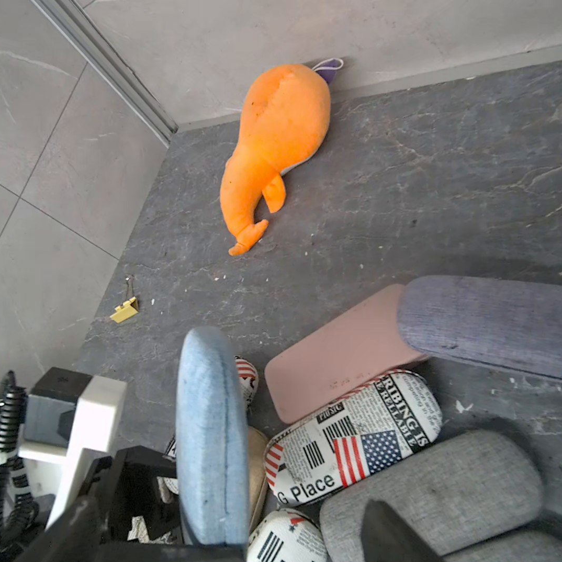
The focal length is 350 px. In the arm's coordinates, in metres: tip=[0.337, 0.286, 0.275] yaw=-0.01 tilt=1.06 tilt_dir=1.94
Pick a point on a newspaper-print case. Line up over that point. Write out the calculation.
Newspaper-print case: at (380, 424)
Where the gripper would land: (410, 515)
Error right in the image: about -0.003 m
Error up in the image: about 0.061 m
Image right, in the arm's axes = (cos(yaw), sin(yaw)) = (cos(-0.01), sin(-0.01)) = (1.000, -0.010)
Image up, in the arm's axes = (-sin(yaw), cos(yaw)) = (0.010, 1.000)
Move = error right * image right + error up * image up = -0.003 * (1.000, -0.010) + 0.061 * (0.010, 1.000) = (-0.002, 0.061) m
Goal = tip + move = (0.337, 0.286) + (-0.002, 0.061) = (0.335, 0.347) m
Distance to move = sqrt((-0.002)^2 + 0.061^2) = 0.061 m
Lined up before moving (within 0.02 m)? 0.061 >= 0.02, so no
